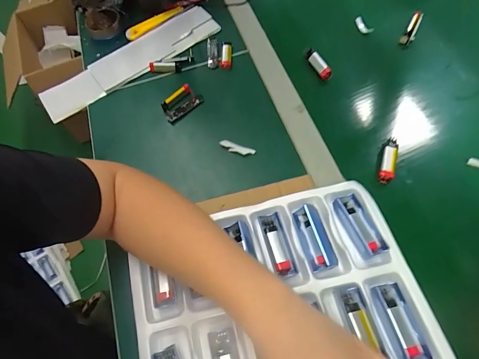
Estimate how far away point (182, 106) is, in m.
0.518
